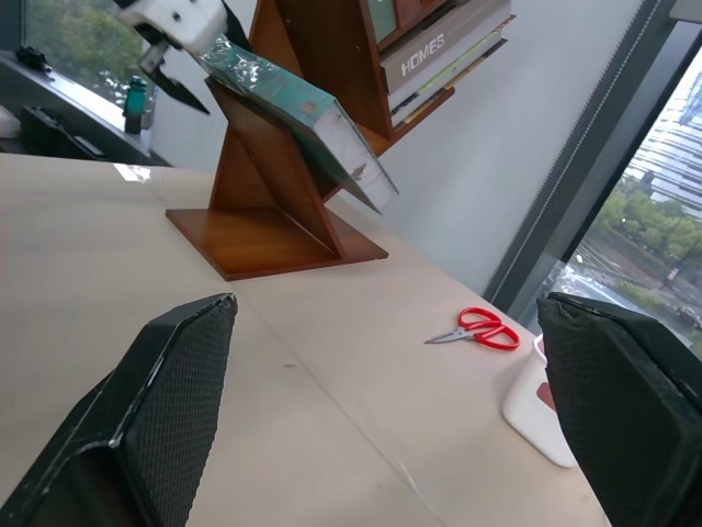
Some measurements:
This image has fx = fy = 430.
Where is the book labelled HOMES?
It is on the wooden bookshelf.
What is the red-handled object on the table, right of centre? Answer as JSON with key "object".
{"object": "scissors"}
how far the wooden bookshelf at column 274, row 210 from the spot at column 509, row 441
around 43.9cm
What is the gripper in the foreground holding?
The foreground gripper is open and holding nothing.
